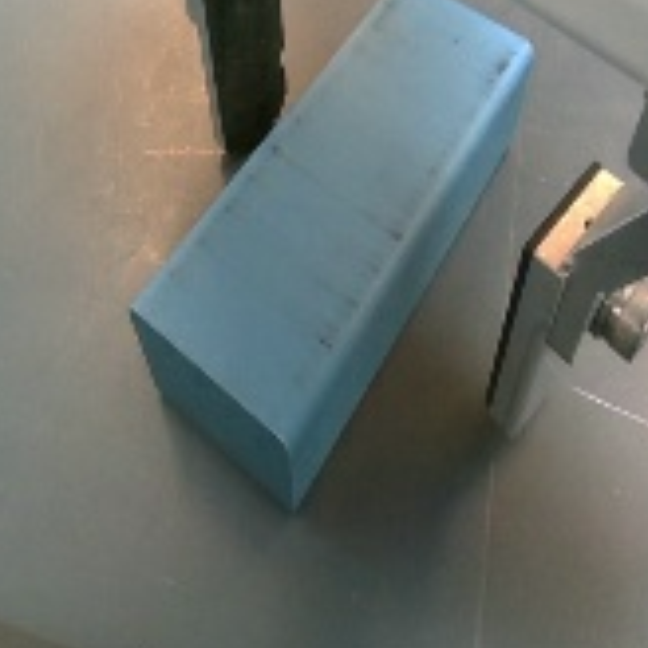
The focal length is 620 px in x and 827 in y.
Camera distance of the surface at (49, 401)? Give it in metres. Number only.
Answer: 0.140
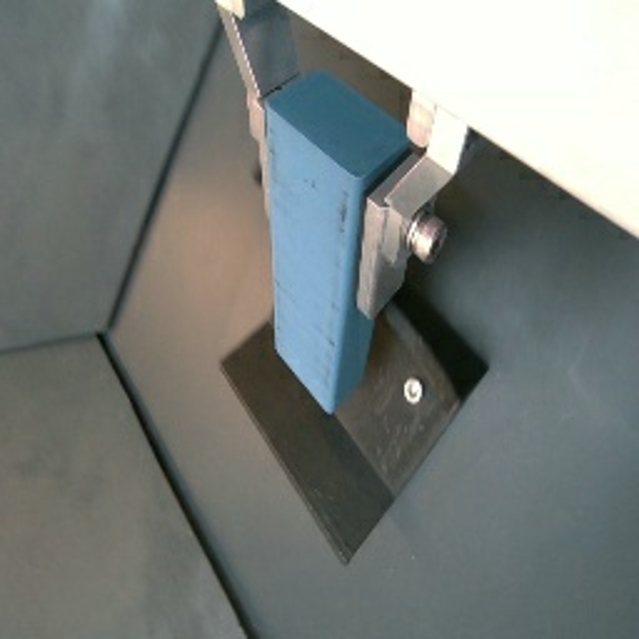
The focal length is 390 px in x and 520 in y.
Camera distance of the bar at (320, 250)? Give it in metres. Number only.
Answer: 0.139
